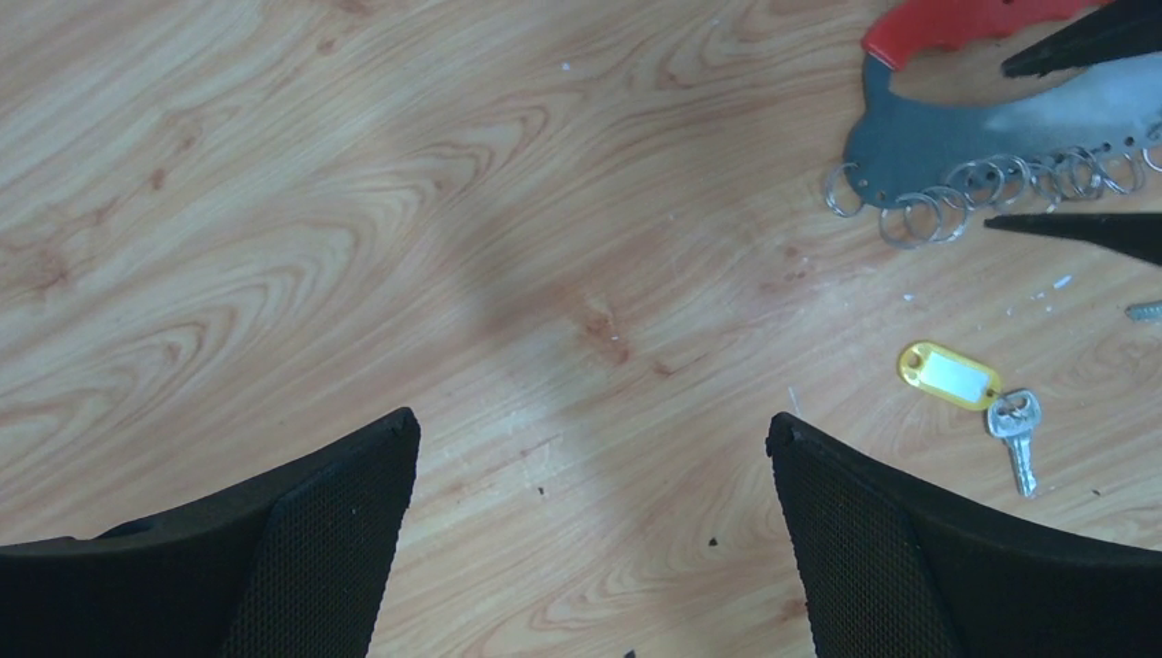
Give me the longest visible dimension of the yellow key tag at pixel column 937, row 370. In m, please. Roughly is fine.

0.05

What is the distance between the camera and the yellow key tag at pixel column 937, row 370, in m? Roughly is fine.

0.27

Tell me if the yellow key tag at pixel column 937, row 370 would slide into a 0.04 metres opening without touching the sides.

yes

